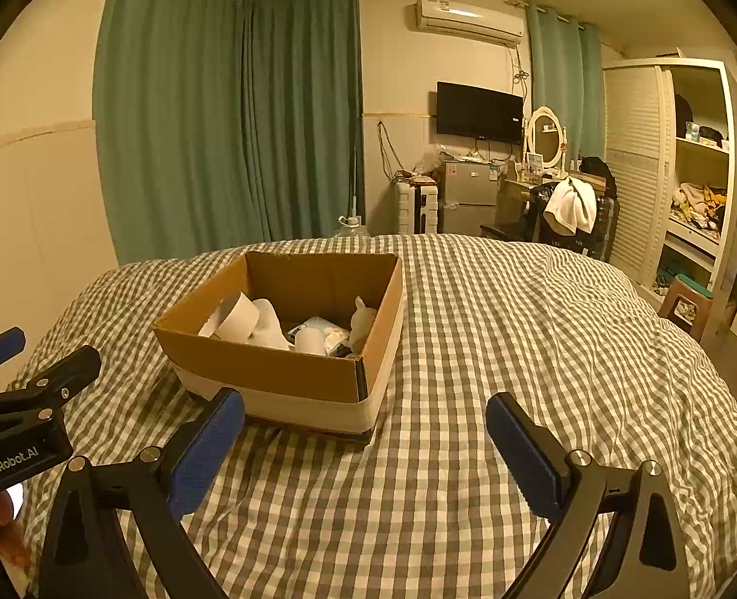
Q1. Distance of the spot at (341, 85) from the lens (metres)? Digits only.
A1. 1.92

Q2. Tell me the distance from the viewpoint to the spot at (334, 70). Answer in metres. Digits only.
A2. 1.85

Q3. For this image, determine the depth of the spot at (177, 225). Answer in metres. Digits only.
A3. 1.25

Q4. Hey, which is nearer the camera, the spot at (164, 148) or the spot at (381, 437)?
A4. spot at (381, 437)

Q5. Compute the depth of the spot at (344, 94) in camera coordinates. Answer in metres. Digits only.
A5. 1.97

